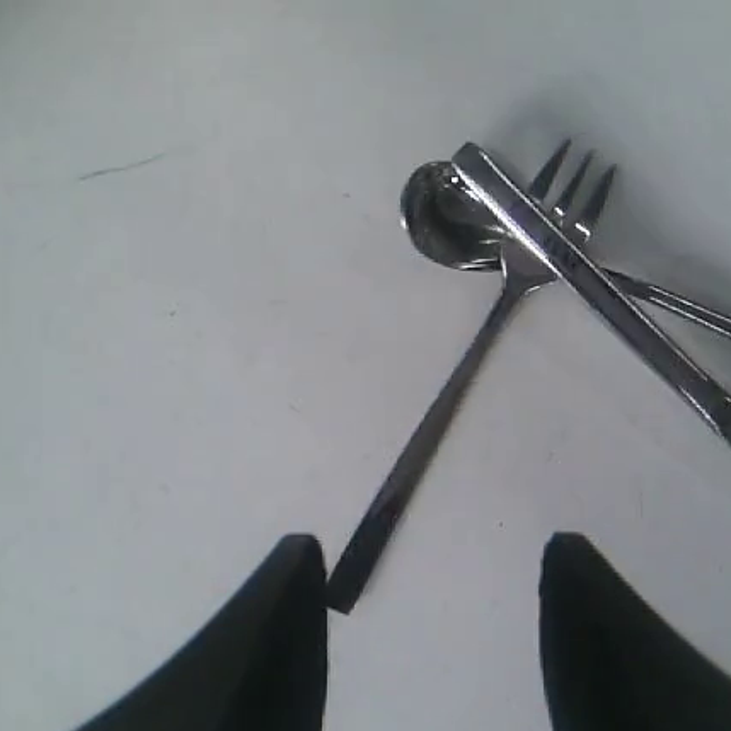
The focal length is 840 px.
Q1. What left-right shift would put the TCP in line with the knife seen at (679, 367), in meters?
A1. About 0.076 m to the right, I think.

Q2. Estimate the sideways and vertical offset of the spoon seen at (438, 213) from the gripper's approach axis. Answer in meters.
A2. The gripper should go 0.003 m to the right and 0.028 m up.

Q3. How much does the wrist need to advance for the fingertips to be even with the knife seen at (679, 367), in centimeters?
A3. About 13.6 cm.

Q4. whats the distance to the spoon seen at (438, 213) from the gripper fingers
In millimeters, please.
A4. I estimate 152 mm.

